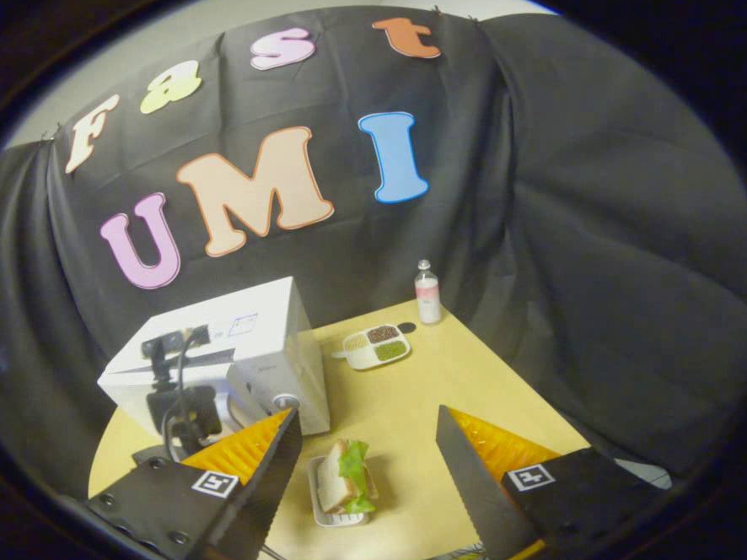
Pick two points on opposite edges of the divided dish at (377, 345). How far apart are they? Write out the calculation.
Real size ≈ 16.3 cm
Edge pixels: (342, 357), (405, 337)
Size in pixels = √((405 - 342)² + (357 - 337)²) = 66 px
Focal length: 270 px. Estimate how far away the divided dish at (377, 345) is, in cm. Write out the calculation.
Distance = focal length · real size / size in pixels = 270 · 16.3 / 66 = 66.7 cm
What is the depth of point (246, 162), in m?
0.53
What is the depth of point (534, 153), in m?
0.54
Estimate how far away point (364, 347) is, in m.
0.65
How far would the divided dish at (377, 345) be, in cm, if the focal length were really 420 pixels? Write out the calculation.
Distance = focal length · real size / size in pixels = 420 · 16.3 / 66 = 103.7 cm
